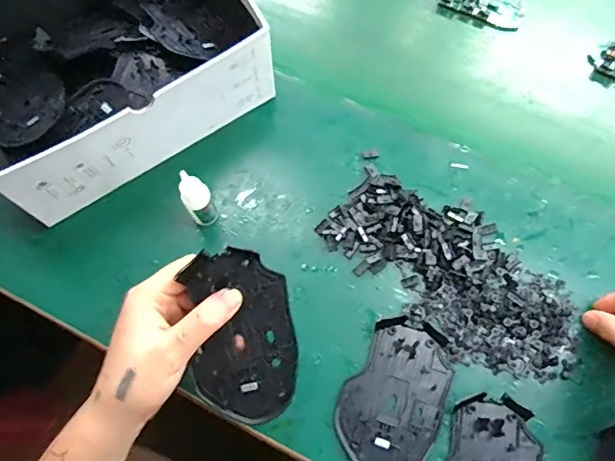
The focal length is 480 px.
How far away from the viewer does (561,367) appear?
0.37 metres

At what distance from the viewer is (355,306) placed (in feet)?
1.28

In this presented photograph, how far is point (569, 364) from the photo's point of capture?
36.7cm

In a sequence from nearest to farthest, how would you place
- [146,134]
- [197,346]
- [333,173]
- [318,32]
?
[197,346]
[146,134]
[333,173]
[318,32]

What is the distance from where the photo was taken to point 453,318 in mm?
380

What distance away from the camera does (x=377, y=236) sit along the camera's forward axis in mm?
402

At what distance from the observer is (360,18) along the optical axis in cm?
50.8

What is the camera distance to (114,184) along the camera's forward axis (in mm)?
417

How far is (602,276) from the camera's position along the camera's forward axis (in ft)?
1.29

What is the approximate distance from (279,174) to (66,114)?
0.20m

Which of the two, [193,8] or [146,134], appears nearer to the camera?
[146,134]

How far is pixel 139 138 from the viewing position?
0.39 m

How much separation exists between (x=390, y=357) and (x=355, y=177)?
15.8 cm

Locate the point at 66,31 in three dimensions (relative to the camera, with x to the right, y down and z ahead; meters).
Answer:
(-0.232, -0.191, 0.458)

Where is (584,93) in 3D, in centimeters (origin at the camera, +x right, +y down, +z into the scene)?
(27.8, -13.8, 47.7)

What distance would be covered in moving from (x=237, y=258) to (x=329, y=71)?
0.25m

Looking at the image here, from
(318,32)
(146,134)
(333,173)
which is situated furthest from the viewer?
(318,32)

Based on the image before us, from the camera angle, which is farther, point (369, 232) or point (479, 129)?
point (479, 129)

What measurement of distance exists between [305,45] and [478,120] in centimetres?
18.9

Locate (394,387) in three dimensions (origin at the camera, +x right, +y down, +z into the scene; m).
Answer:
(0.066, 0.120, 0.363)

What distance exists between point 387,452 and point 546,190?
0.26 metres

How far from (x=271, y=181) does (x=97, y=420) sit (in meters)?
0.23

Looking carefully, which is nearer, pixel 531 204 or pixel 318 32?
pixel 531 204
